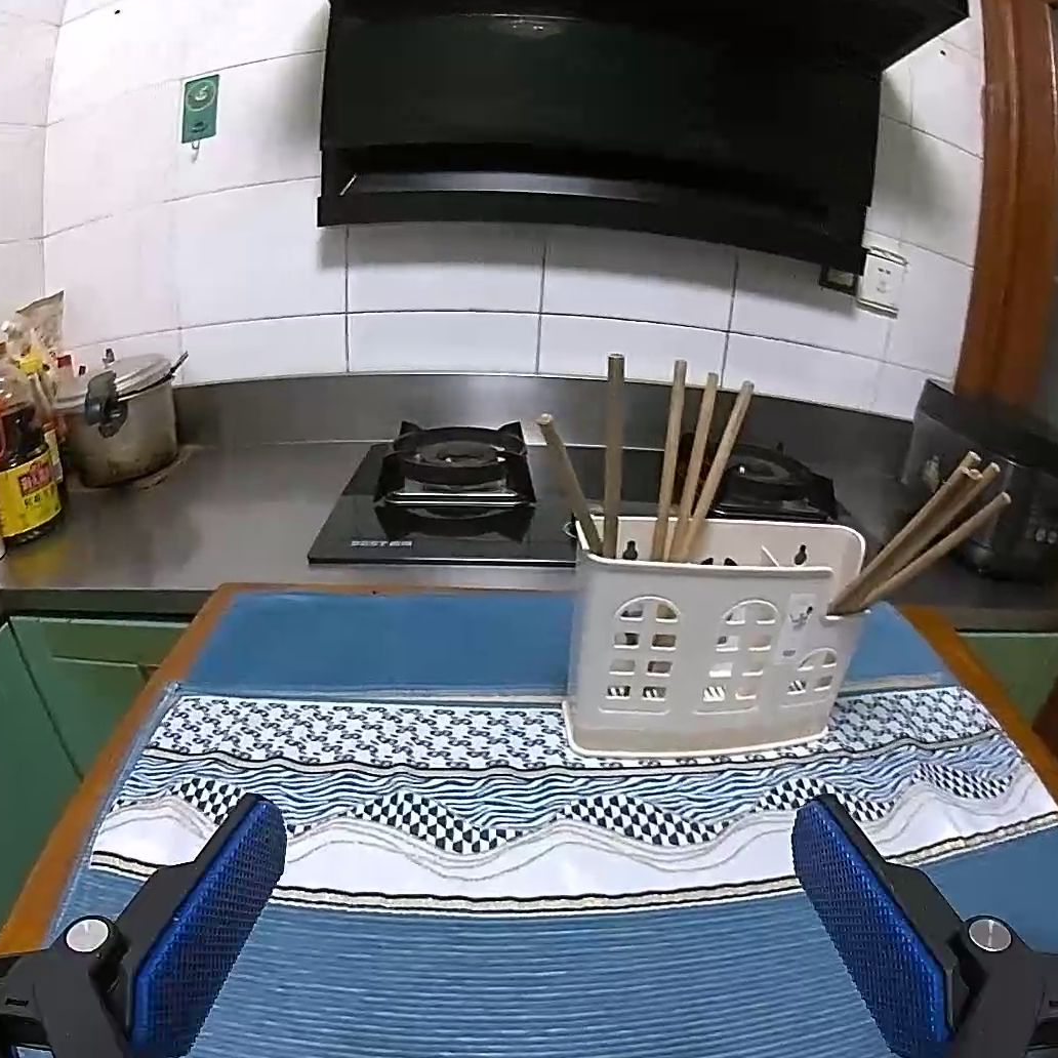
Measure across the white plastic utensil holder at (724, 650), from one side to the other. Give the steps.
True size ≈ 15.5 cm
Edges: (714, 520), (714, 753)
Apparent size = 753 − 520 = 233 px
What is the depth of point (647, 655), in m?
0.368
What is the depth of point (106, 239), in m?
0.799
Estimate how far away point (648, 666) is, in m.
0.372
